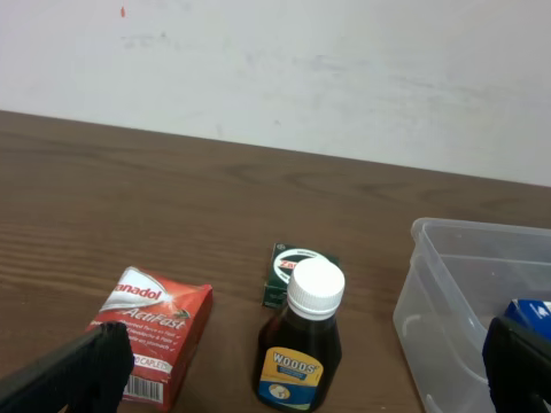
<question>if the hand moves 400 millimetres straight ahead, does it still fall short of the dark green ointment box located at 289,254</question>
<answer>No</answer>
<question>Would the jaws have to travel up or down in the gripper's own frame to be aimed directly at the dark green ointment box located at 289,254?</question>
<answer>down</answer>
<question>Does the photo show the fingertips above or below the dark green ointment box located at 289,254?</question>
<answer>Below</answer>
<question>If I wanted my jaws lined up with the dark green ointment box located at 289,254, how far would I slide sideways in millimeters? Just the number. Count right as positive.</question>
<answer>-9</answer>
